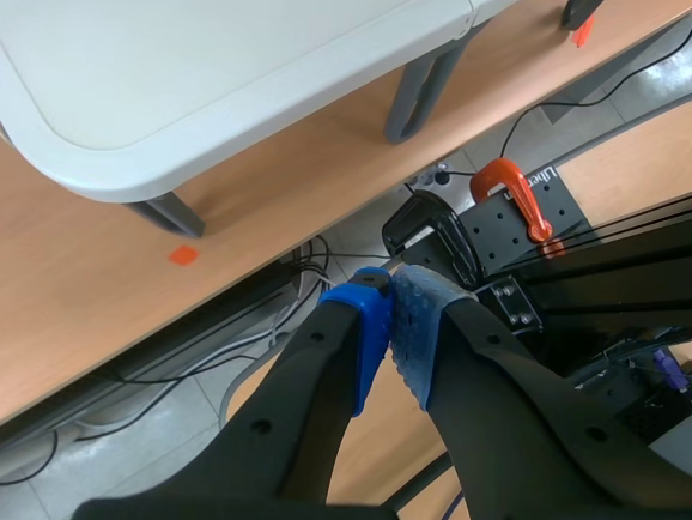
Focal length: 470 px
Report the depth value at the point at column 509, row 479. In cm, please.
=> 7.7cm.
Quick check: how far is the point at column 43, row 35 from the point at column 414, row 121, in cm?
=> 31.2cm.
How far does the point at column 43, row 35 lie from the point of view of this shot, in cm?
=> 26.8cm.
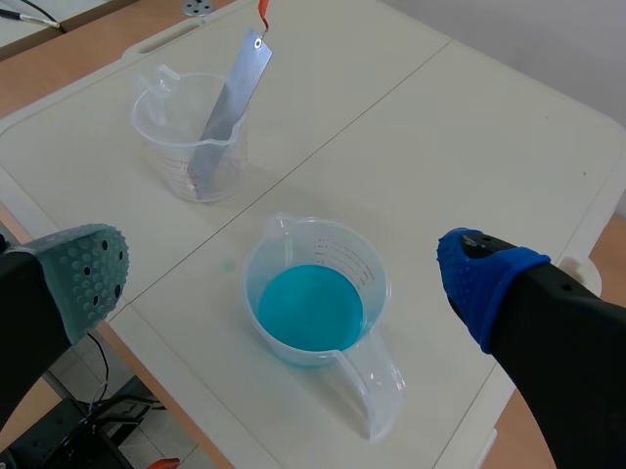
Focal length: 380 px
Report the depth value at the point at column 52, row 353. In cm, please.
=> 8.7cm.
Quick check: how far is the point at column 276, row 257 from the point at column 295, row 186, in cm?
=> 12.6cm.
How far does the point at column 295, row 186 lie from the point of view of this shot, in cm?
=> 38.8cm.
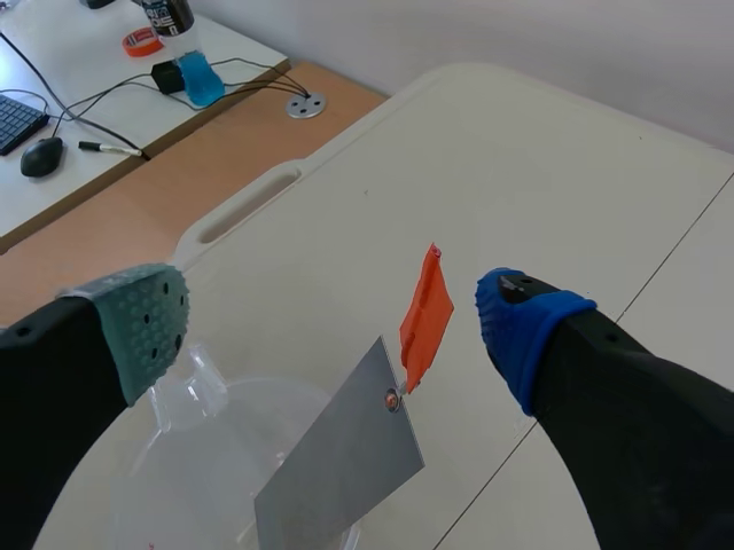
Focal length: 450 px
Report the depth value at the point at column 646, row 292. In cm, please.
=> 28.4cm.
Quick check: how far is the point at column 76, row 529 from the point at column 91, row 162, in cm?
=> 71.4cm.
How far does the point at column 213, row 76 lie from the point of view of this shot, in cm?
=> 83.6cm.
